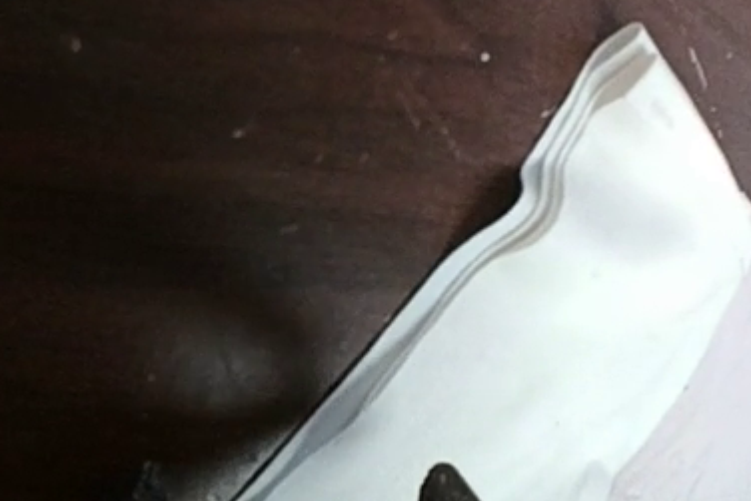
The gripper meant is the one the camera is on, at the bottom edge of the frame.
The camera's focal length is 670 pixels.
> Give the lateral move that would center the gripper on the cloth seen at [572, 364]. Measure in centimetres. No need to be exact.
Right by 6 cm.
